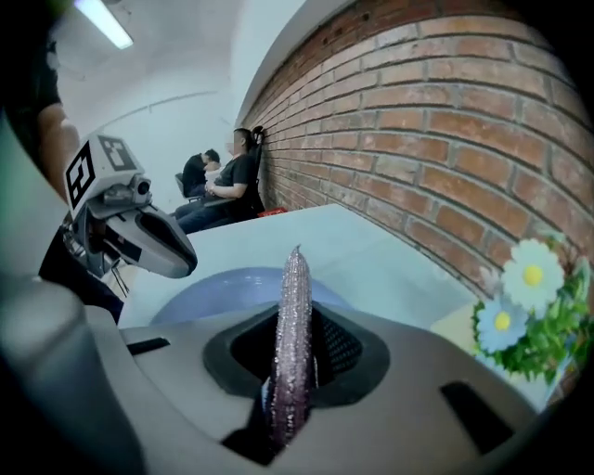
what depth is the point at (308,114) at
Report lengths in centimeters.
Roughly 48.4 centimeters
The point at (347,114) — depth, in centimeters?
Roughly 33.3 centimeters
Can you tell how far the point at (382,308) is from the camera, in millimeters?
Roughly 165 millimeters
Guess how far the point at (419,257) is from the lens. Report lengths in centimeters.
Roughly 24.5 centimeters
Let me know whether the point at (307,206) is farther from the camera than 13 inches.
Yep
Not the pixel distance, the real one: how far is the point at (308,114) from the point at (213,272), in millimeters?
Roughly 655 millimeters
